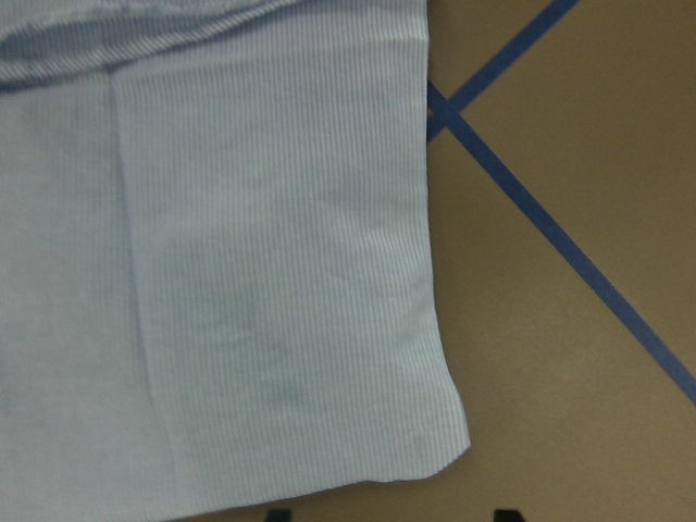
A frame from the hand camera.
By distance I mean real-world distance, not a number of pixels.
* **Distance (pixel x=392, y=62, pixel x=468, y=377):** 170 millimeters
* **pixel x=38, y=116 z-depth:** 252 millimeters
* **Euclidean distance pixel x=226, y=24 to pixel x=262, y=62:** 25 millimeters
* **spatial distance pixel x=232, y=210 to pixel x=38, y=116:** 109 millimeters
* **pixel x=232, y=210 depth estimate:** 249 millimeters
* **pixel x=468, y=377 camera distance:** 270 millimeters
